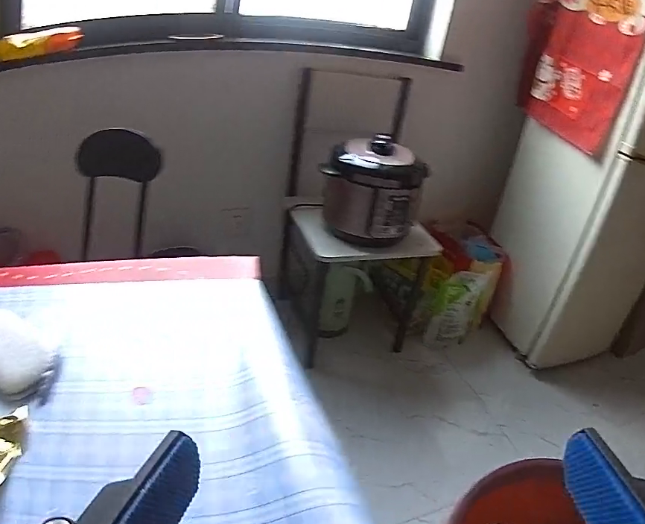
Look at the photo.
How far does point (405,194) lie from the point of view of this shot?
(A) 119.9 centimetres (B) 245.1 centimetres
(A) 119.9 centimetres
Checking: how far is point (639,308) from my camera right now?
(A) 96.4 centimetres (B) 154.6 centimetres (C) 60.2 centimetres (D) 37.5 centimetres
(B) 154.6 centimetres
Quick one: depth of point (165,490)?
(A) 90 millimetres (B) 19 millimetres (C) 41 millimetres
(A) 90 millimetres
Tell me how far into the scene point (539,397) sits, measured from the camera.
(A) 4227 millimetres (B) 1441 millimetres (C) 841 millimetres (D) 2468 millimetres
(B) 1441 millimetres
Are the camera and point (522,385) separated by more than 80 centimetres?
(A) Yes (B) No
(A) Yes
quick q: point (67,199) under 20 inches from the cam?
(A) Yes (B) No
(B) No
